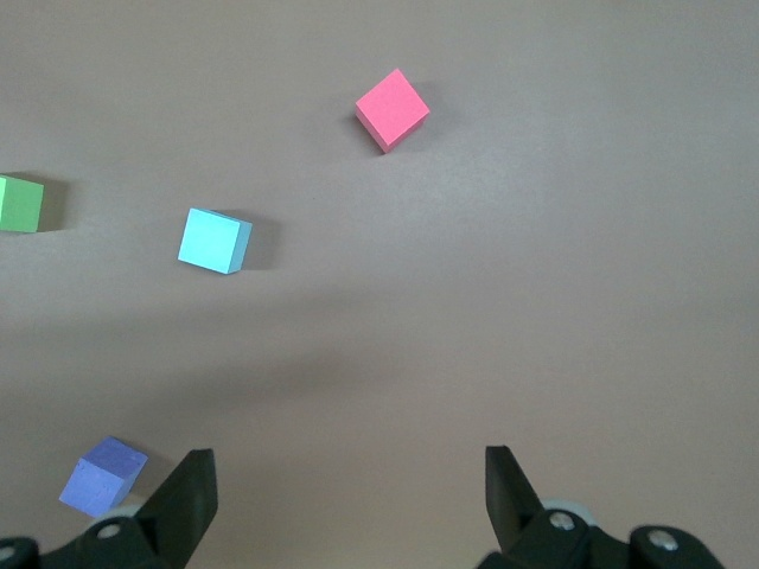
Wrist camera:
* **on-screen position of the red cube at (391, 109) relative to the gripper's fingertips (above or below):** Above.
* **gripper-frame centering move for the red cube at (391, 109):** Right by 1.0 inches, up by 8.4 inches.
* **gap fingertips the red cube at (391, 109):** 16.7 inches.
